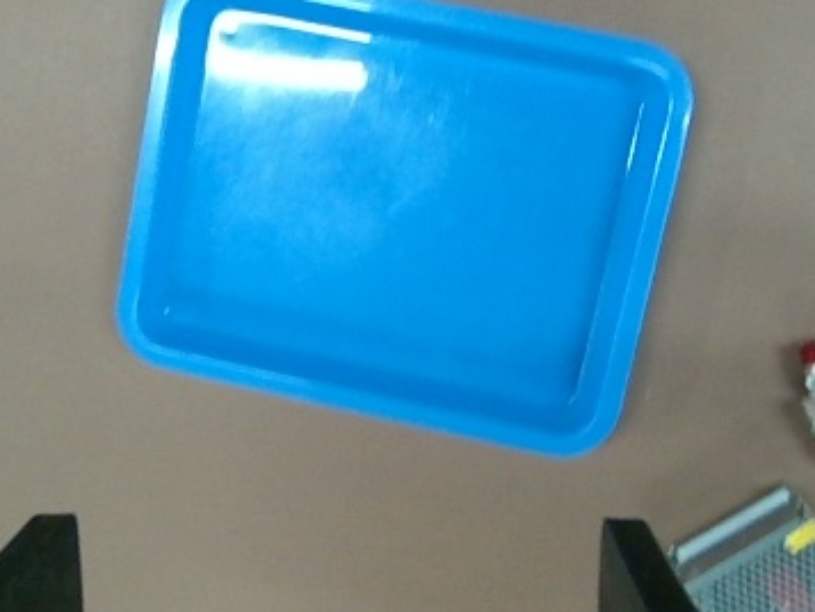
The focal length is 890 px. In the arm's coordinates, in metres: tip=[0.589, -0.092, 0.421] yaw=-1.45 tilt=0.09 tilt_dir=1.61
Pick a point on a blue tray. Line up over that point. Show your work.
Blue tray: at (405, 199)
Spot straight below the gripper: (437, 274)
Error right in the picture ≈ -0.020 m
Error up in the picture ≈ 0.051 m
Picture right, in the arm's axes = (cos(yaw), sin(yaw)) = (cos(-1.45), sin(-1.45)) = (0.121, -0.993)
Picture up, in the arm's axes = (-sin(yaw), cos(yaw)) = (0.993, 0.121)
Move = error right · picture right + error up · picture up = -0.020 · (0.121, -0.993) + 0.051 · (0.993, 0.121) = (0.048, 0.026) m
New position = tip + move = (0.589, -0.092) + (0.048, 0.026) = (0.637, -0.066) m
Length of the move = √(0.048² + 0.026²) = 0.055 m
Already lined up (within 0.02 m)? 0.055 ≥ 0.02, so no
